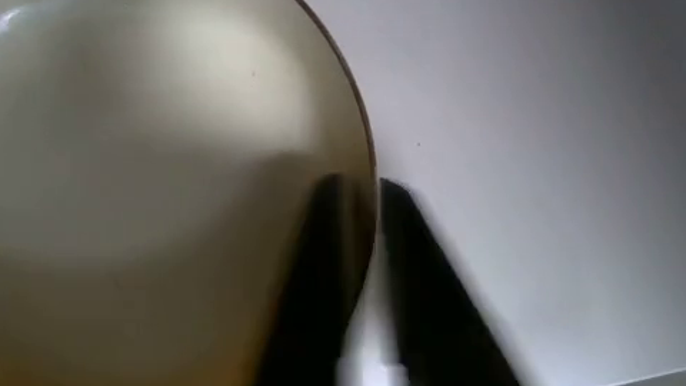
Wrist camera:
Q: What depth would a depth sensor at the camera report for the surface at 145,209? (in meters) Just the number.
A: 0.155
Q: Does the surface at 103,39 lie beyond 0.3 m of the camera? True or false?
A: False.
Q: Work out how far the surface at 132,50 is from the camera's viewpoint. (in meters) Just the number.
A: 0.150
Q: Looking at this photo, what's the depth of the surface at 565,299? (in meters) Just the number.
A: 0.152
Q: The surface at 472,249 — depth? (in meters) Just the number.
A: 0.150
Q: Estimate how far the surface at 563,299 lies from the surface at 132,50 in the physical scene. (in meters) Just the number.
A: 0.161
Q: How far is the surface at 563,299 from me, looking through this camera? (in meters) Just the number.
A: 0.152
Q: What's the camera depth reading for the surface at 545,33? (in meters) Just the number.
A: 0.154
